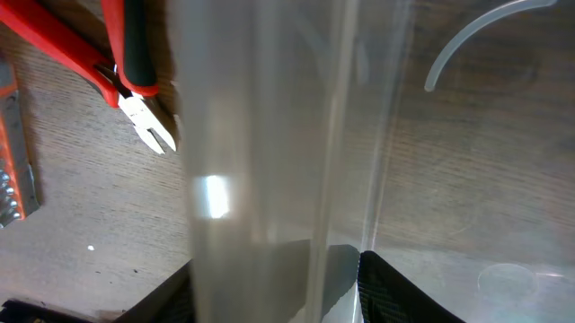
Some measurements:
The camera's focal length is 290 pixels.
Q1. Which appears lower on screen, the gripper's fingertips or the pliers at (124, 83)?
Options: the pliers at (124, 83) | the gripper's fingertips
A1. the gripper's fingertips

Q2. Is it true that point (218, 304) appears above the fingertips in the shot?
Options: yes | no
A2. no

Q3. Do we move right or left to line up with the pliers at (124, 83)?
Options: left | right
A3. left

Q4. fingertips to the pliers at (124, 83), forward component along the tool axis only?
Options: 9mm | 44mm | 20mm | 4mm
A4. 44mm

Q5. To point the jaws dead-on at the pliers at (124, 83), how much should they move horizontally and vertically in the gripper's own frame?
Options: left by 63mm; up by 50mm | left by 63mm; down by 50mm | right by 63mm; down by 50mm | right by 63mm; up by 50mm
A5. left by 63mm; up by 50mm

